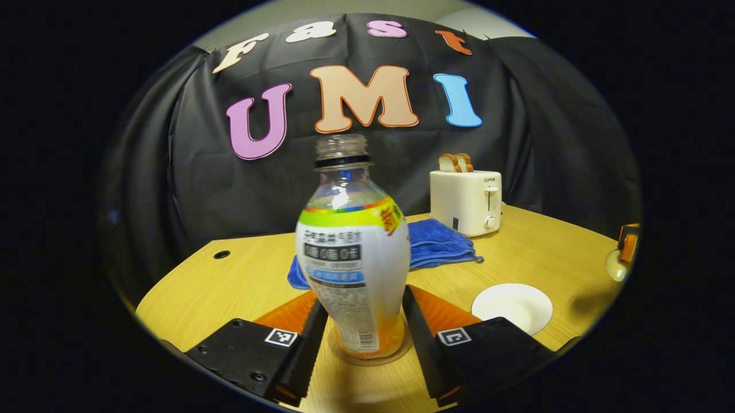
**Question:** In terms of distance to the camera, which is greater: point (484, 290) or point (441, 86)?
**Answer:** That's point (441, 86).

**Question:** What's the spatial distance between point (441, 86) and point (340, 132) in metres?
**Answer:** About 0.506 m, straight-line.

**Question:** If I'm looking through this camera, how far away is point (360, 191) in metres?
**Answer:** Looks like 0.085 m.

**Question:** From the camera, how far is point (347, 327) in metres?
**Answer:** 0.103 m.

